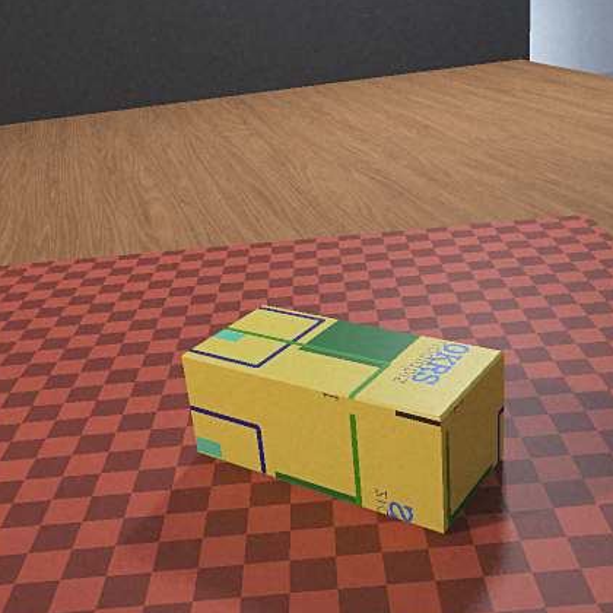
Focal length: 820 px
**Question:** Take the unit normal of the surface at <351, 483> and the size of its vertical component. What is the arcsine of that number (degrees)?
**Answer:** 0

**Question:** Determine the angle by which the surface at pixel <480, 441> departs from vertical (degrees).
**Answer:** 0

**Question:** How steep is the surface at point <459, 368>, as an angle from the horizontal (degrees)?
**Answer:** 0

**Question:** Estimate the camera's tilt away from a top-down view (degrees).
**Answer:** 67

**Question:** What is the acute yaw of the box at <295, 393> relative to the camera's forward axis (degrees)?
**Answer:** 53

